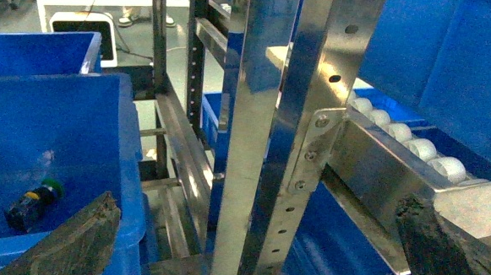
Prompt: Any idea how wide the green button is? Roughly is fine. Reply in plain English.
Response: From the image, the width of the green button is estimated at 4 centimeters.

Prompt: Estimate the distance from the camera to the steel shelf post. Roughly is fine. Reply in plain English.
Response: The steel shelf post appears at a camera distance of 37 centimeters.

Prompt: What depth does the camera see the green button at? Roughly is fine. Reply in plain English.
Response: The camera sees the green button at a depth of 48 centimeters.

